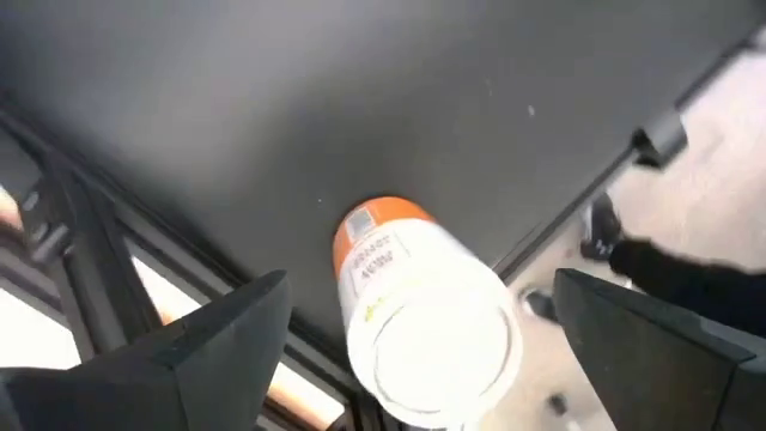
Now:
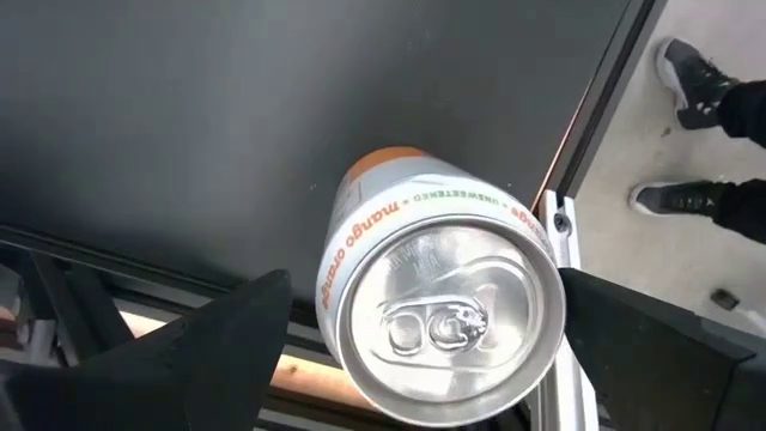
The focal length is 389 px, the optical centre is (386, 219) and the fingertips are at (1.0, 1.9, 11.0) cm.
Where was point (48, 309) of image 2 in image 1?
[69, 219]
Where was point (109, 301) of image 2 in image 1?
[120, 237]
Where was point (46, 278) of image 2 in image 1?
[67, 189]
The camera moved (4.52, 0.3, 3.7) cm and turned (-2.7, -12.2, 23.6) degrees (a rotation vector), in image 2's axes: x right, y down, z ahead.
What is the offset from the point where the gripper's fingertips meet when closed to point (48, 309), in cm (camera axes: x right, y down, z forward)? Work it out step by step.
In image 1: (69, 219)
Lens distortion: small
With the camera's turn undone = (69, 219) rotated by (2.7, 12.2, -23.6) degrees = (206, 297)
Disparity in x = 206 - 48 = 158 px
Pixels from centre = 206 - 386 = -180 px
Depth = (focal length · move right - pixels from centre · move ahead) / disparity = (389 · 4.52 - (-180) · 3.7) / 158 = (1758.28 - (-666)) / 158 = 2424.28 / 158 = 15.3 cm
Right of the camera ≈ -13.5 cm
Down from the camera ≈ 3.6 cm
Offset = (right, down, depth) - fingertips = (-13.5, 3.6, 15.3) - (1.0, 1.9, 11.0) = (-14.5, 1.7, 4.3) cm
Between the fingers? no
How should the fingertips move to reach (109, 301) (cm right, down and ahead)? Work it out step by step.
In image 1: (120, 237)
Lens distortion: small
With the camera's turn undone = (120, 237) rotated by (2.7, 12.2, -23.6) degrees = (248, 296)
Disparity in x = 248 - 109 = 139 px
Pixels from centre = 248 - 386 = -138 px
Depth = (focal length · move right - pixels from centre · move ahead) / disparity = (389 · 4.52 - (-138) · 3.7) / 139 = (1758.28 - (-510.6)) / 139 = 2268.88 / 139 = 16.3 cm
Right of the camera ≈ -11.8 cm
Down from the camera ≈ 3.5 cm
Offset = (right, down, depth) - fingertips = (-11.8, 3.5, 16.3) - (1.0, 1.9, 11.0) = (-12.8, 1.6, 5.3) cm
Between the fingers? no
